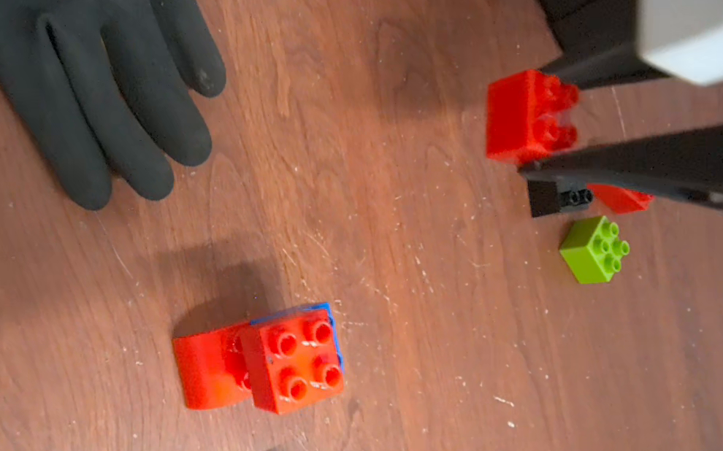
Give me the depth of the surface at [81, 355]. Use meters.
0.183 metres, roughly.
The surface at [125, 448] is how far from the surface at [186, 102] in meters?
It comes to 0.146 metres.
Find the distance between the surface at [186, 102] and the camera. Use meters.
Close to 0.211 metres.
